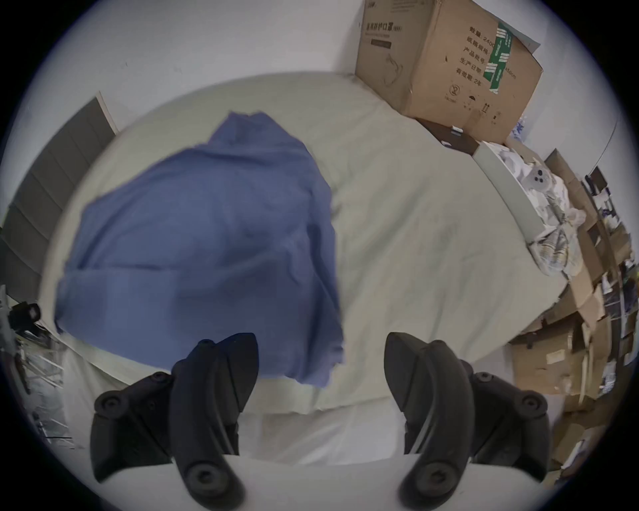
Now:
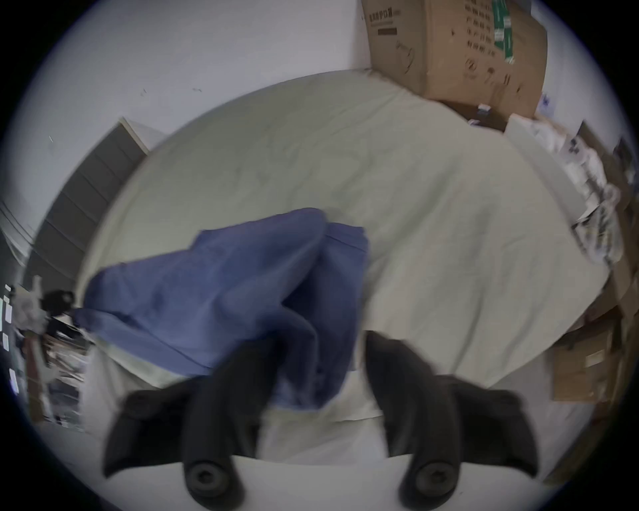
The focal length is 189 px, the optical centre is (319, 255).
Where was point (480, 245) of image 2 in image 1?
[442, 257]
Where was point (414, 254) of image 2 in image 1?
[386, 263]
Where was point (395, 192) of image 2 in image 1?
[371, 206]
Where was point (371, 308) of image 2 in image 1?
[350, 310]
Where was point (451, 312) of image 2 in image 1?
[416, 313]
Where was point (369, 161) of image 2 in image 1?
[348, 173]
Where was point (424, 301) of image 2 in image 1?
[394, 304]
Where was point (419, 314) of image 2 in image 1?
[390, 315]
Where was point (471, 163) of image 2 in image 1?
[440, 182]
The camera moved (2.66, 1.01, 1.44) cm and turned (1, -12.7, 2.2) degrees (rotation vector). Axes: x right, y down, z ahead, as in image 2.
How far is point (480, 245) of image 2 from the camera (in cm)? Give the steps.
Match in image 1: (442, 257)
Lens distortion: too large to triangulate
Depth by eye ≈ 15.4 cm
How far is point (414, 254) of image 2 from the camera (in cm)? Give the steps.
Match in image 1: (386, 263)
Lens distortion: too large to triangulate
Depth by eye ≈ 16.4 cm
